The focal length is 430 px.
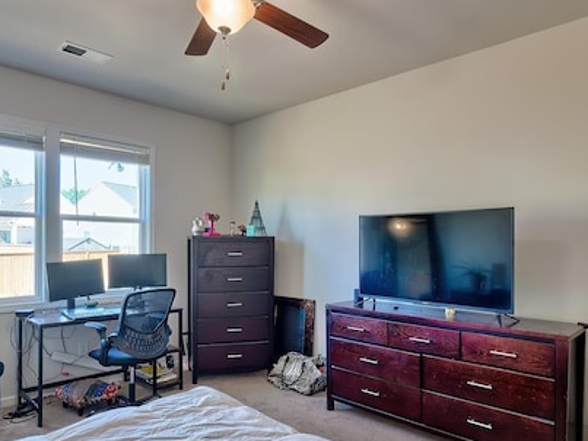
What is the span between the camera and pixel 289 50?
3.26 meters

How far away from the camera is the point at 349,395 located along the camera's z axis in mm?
3316

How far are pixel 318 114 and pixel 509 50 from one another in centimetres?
177

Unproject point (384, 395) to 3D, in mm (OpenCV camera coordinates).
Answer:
(659, 1285, 3112)

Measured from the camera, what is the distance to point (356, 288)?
3.94 meters

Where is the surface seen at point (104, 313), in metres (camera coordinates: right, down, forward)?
(-1.61, 0.79, 3.48)

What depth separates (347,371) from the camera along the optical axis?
10.9 ft

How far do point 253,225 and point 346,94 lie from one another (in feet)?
5.42

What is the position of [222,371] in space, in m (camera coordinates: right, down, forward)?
(-0.73, 1.54, 4.23)

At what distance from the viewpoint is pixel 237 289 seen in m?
4.28

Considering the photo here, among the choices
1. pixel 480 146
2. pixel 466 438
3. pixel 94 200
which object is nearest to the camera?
pixel 466 438

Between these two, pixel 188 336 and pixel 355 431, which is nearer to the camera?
pixel 355 431

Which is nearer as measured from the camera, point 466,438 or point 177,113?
point 466,438

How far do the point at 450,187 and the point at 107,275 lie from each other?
316 cm

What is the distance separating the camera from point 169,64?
3473mm

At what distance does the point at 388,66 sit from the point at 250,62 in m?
1.14

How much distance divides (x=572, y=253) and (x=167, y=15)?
3035mm

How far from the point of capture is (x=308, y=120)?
14.8 ft

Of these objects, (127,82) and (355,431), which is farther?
(127,82)

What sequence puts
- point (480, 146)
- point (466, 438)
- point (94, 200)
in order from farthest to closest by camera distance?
point (94, 200) > point (480, 146) > point (466, 438)

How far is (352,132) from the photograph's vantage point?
163 inches

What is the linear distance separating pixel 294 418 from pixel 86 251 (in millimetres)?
2489

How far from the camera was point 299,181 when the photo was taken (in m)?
4.55
